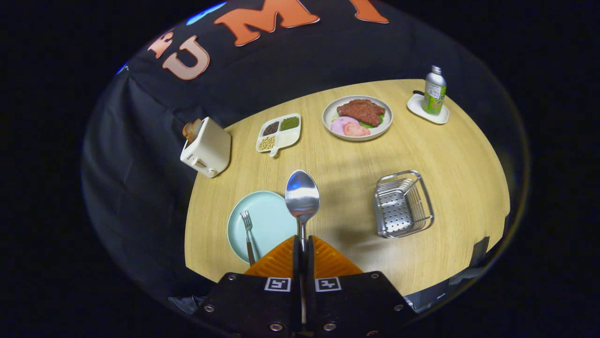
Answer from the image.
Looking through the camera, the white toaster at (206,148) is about 44 cm away.
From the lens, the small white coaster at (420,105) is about 34 cm away.
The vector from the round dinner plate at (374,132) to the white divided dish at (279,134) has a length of 30 cm.
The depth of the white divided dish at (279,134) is 49 cm.
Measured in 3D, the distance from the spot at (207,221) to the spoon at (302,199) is 47 cm.
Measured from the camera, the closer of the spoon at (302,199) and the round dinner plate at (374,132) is the spoon.
